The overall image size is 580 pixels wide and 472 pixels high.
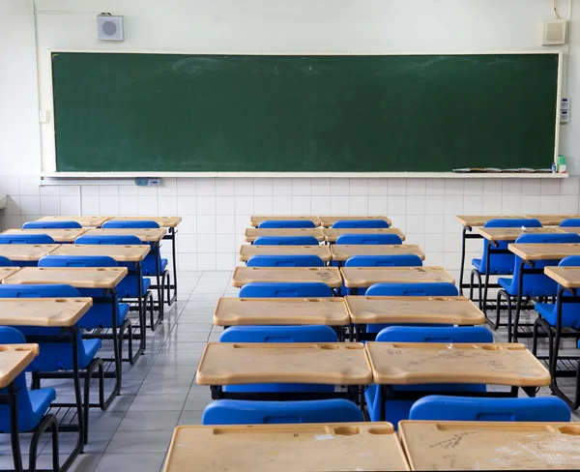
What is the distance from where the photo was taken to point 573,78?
26.2 feet

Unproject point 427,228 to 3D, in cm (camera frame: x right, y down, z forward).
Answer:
(167, -9, 827)

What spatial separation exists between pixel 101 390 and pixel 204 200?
4.34 metres

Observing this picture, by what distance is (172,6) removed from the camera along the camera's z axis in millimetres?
7824

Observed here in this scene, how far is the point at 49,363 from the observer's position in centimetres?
355

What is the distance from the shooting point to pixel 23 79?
7918 mm

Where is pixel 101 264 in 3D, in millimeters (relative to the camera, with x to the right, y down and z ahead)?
(-1259, 190, 4539)

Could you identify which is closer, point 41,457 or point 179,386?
point 41,457

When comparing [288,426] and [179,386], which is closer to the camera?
[288,426]

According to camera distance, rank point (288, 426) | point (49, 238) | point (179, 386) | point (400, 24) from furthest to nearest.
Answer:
1. point (400, 24)
2. point (49, 238)
3. point (179, 386)
4. point (288, 426)

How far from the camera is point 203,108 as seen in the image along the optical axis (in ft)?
26.2

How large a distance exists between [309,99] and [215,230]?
1.93 m

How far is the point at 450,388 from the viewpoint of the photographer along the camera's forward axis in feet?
9.20

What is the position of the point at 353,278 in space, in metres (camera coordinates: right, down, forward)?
(0.38, 0.25, 4.07)

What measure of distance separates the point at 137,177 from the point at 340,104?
2.54 meters

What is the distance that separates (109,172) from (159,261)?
8.41 ft

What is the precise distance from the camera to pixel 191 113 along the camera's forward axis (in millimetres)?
7980

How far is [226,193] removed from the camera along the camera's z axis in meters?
8.17

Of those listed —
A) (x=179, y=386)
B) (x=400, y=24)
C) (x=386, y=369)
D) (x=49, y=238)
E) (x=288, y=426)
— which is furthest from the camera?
(x=400, y=24)

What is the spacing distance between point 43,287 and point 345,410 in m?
2.23

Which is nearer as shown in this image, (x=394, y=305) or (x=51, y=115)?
(x=394, y=305)

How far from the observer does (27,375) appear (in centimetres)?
477

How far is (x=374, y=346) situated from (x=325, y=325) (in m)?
0.36
